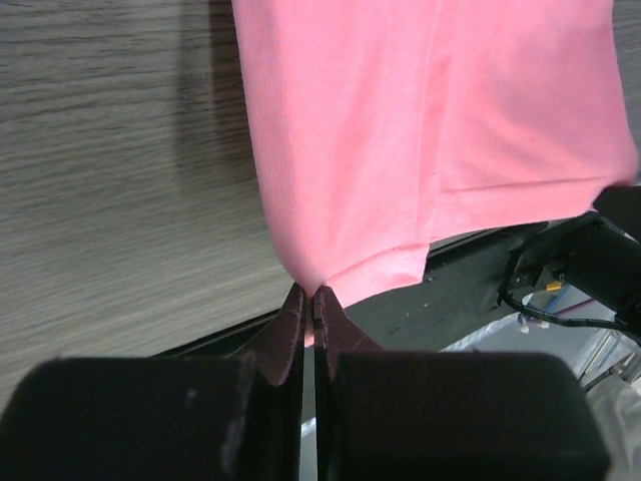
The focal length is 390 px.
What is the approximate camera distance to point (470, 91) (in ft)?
0.629

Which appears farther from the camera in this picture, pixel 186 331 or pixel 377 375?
pixel 186 331

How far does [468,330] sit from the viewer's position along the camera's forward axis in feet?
1.180

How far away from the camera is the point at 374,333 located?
28.0 cm

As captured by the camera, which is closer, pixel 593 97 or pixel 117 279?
pixel 117 279

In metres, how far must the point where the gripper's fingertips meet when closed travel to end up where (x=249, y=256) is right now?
0.051

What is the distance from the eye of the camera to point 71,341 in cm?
16.3

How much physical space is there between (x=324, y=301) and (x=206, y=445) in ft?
0.301

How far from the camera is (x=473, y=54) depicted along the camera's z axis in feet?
0.606

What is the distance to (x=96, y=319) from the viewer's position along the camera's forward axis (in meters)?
0.164

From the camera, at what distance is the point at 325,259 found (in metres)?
0.160

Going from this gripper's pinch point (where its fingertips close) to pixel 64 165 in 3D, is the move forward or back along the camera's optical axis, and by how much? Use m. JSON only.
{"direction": "back", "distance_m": 0.021}

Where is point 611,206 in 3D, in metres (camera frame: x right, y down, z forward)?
(0.157, -0.019, 0.210)

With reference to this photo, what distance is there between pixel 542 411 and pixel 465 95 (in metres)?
0.189

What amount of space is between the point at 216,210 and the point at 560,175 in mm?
189

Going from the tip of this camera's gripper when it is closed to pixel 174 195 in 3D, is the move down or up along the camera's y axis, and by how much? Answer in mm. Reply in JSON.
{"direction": "up", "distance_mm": 36}

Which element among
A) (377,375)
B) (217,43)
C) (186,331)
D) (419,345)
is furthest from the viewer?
(419,345)

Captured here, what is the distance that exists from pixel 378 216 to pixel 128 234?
0.107 m

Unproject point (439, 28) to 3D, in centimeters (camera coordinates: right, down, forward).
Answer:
(5.2, -9.4, 17.1)

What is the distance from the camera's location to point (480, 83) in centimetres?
19.2

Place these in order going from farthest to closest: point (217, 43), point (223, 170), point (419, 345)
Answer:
point (419, 345), point (223, 170), point (217, 43)

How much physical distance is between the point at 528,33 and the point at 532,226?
17.1cm

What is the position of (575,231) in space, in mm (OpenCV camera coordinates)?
(229, -10, 351)

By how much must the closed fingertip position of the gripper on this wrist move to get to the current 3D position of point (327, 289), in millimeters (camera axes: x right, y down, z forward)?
(5, -2, -12)

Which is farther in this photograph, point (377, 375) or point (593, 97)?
point (593, 97)

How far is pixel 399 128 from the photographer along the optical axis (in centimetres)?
18.0
